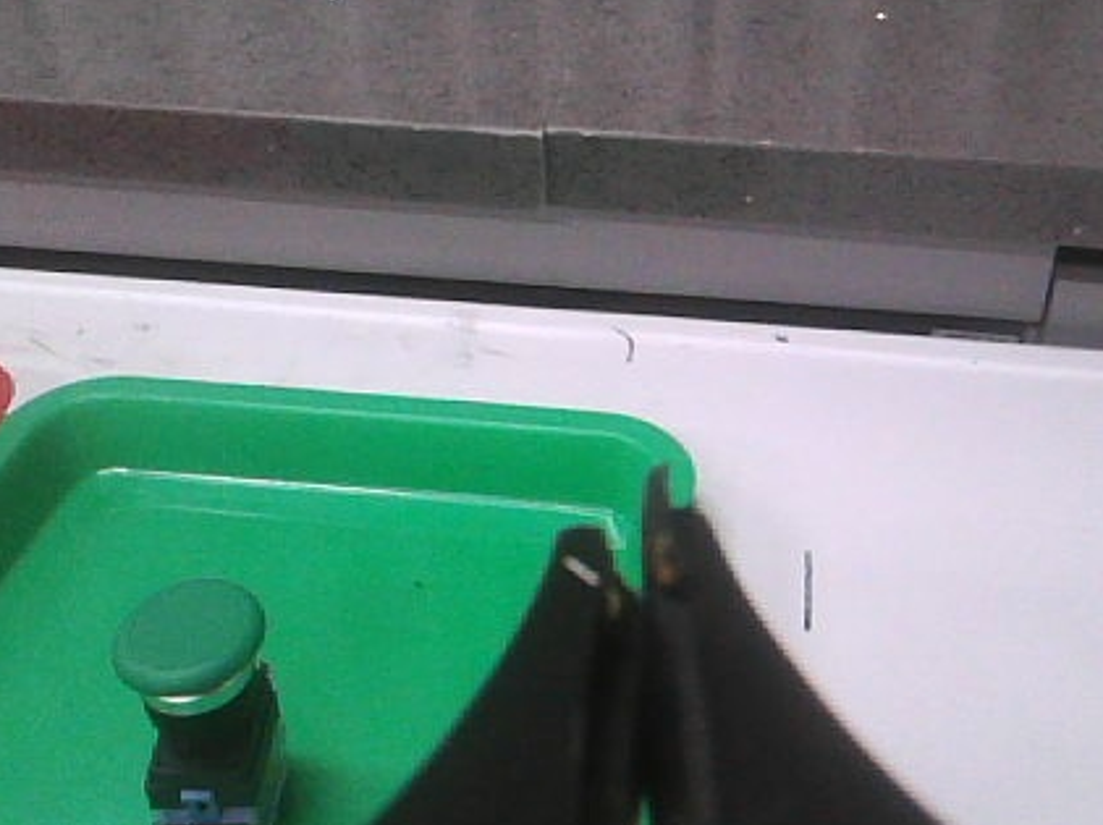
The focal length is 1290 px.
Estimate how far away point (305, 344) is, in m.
0.573
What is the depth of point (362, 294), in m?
0.616
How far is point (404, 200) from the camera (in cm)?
58.3
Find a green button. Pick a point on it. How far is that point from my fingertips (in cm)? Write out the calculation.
Where the fingertips would meet: pixel (645, 622), depth: about 11.7 cm
Green button: pixel (192, 637), depth: about 32.4 cm
Ahead = object depth - fingertip depth = 32.4 - 11.7 = 20.7 cm
Right of the fingertips: about -10.8 cm
Down from the fingertips: about 6.0 cm
Distance = sqrt(ahead^2 + right^2 + down^2) = sqrt(20.7^2 + (-10.8)^2 + 6.0^2) = 24.1 cm
